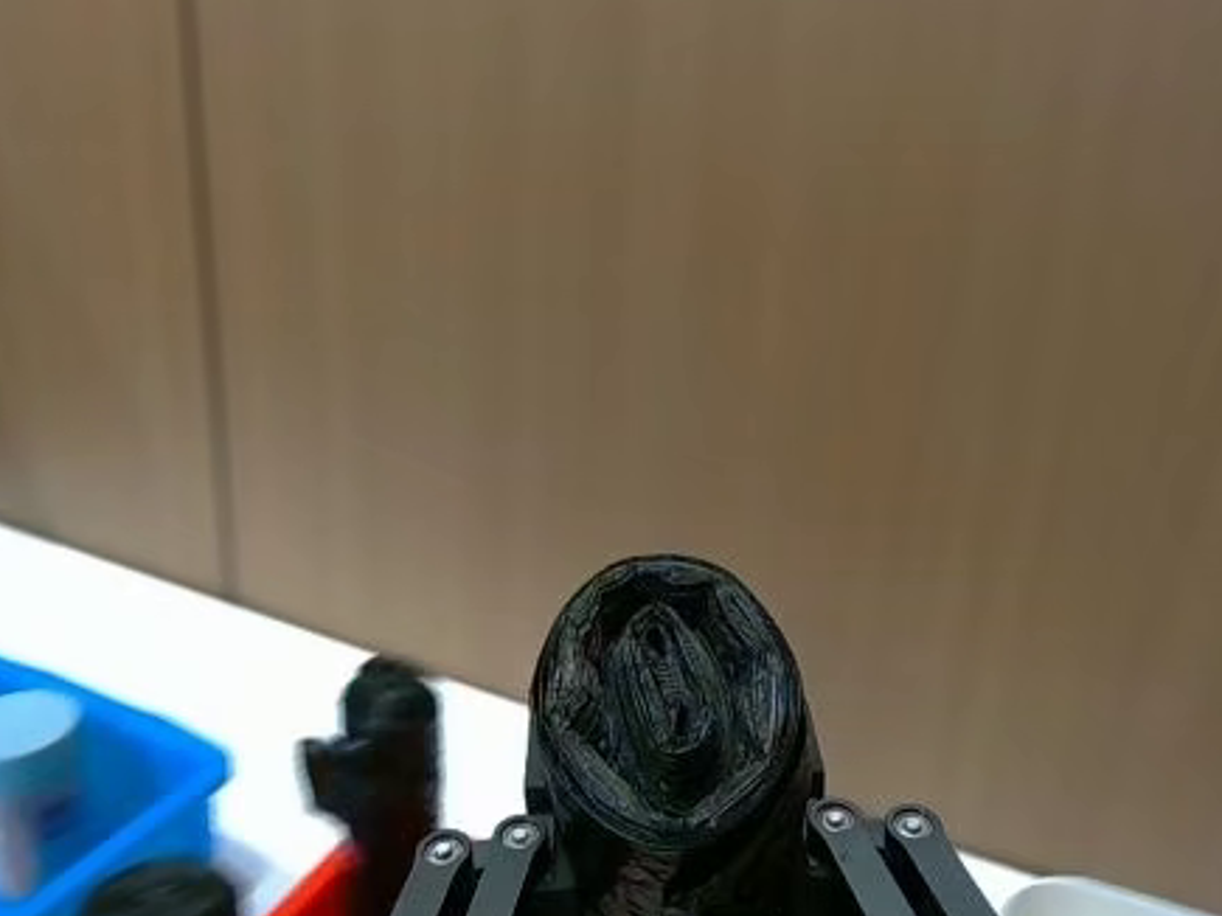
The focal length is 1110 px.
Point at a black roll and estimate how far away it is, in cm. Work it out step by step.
Position in the image: (678, 748)
Edge pixels: (547, 789), (811, 732)
Apparent size = √((811 - 547)² + (789 - 732)²) = 270 px
True size ≈ 3.3 cm
Depth = focal length × true size / apparent size = 1110 × 3.3 / 270 = 13.6 cm
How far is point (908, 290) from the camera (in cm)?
49.0
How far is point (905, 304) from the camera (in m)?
0.493
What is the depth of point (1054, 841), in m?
0.541
